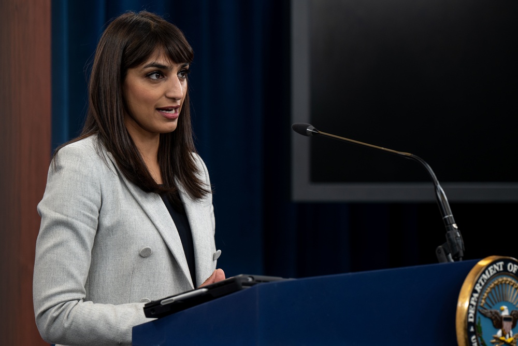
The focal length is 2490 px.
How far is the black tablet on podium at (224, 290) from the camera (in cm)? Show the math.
Edges: (144, 315), (275, 276)
True span ~ 23.4 cm
Span in the image = sqrt((275 - 144)**2 + (315 - 276)**2) = 137 px
Depth = focal length * true span / span in the image = 2490 * 23.4 / 137 = 425.3 cm
